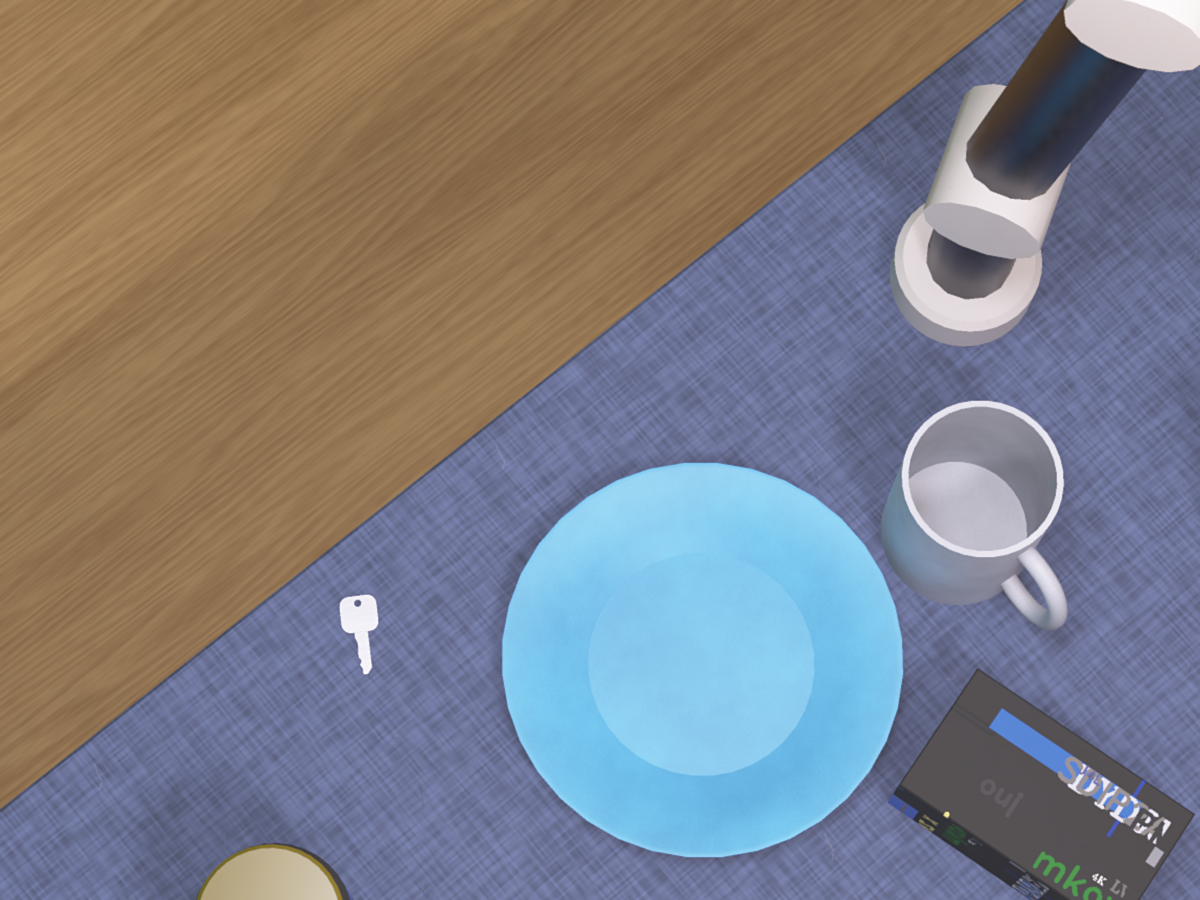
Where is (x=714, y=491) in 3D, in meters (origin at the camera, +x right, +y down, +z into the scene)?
(0.059, 0.021, 1.623)

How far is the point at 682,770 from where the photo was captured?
5.245 feet

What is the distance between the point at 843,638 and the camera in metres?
1.610

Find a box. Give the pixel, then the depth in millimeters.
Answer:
(1038,801), 1538 millimeters

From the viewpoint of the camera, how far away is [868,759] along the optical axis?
158.3cm

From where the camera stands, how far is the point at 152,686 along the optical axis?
7.633 feet

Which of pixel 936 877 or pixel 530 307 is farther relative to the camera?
pixel 530 307

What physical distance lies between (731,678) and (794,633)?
4.0 cm

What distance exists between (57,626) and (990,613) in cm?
93.6

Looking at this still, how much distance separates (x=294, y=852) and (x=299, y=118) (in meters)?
1.078

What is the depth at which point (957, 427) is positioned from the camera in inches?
61.87

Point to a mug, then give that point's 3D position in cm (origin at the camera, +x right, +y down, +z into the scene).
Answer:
[977, 505], at (19.6, 2.9, 163.5)

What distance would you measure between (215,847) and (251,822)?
22mm

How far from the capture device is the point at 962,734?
1.546 metres

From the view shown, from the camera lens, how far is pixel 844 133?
8.007 feet

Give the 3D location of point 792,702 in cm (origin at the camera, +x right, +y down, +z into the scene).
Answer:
(9.8, 12.9, 160.8)

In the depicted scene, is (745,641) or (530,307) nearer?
(745,641)

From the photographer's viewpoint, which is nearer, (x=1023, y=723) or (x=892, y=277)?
(x=1023, y=723)

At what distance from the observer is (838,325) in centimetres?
166.3
